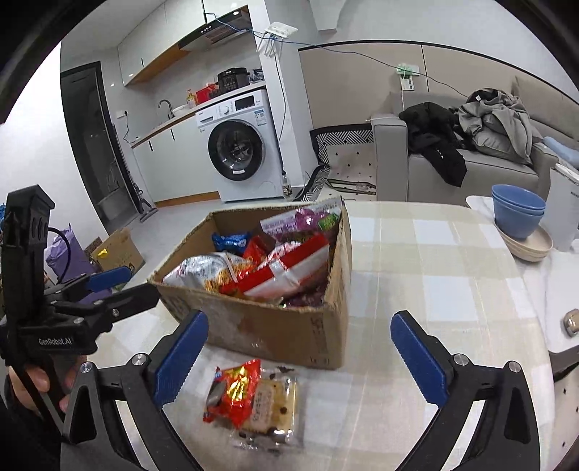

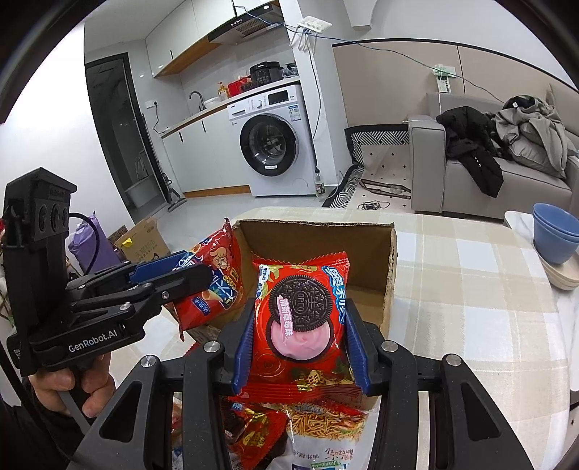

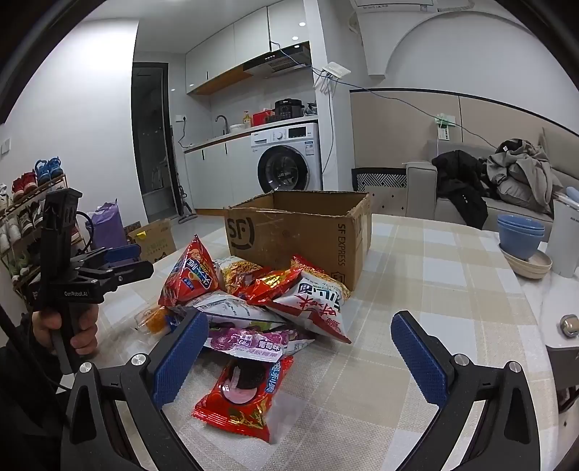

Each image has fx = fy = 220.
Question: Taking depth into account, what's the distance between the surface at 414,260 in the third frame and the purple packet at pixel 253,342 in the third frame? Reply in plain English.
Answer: About 0.33m apart.

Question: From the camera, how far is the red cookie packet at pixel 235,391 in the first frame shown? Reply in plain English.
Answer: Roughly 0.16m from the viewpoint.

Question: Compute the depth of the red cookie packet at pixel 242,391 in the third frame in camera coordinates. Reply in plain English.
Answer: Maybe 0.15m.

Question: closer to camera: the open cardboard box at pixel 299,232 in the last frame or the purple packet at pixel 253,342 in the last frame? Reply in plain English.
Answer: Should be the purple packet.

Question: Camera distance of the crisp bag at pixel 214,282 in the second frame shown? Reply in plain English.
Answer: About 0.16m from the camera.

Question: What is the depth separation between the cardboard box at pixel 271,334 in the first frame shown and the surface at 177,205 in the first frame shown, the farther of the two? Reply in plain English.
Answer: The surface at 177,205 in the first frame shown is 2.12m farther back.

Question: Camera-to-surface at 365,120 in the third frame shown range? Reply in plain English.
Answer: Somewhere near 2.37m.

